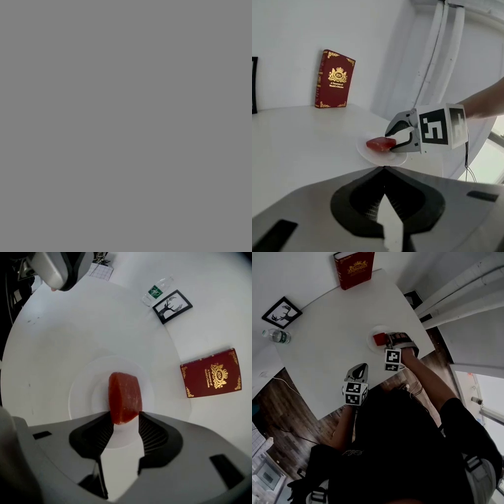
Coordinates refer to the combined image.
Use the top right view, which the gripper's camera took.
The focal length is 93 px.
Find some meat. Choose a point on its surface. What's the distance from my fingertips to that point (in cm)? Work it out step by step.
Where the fingertips would meet: pixel (387, 161), depth ≈ 11.0 cm
Meat: pixel (380, 143), depth ≈ 23.7 cm
Forward = object depth - fingertip depth = 23.7 - 11.0 = 12.7 cm
Right of the fingertips ≈ -0.9 cm
Down from the fingertips ≈ 1.3 cm
Distance = √(forward² + right² + down²) = √(12.7² + (-0.9)² + 1.3²) = 12.8 cm
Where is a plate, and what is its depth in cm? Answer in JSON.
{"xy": [367, 152], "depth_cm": 23.2}
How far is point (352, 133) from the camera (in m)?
0.305
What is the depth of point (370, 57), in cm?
59.1
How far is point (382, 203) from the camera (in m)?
0.131
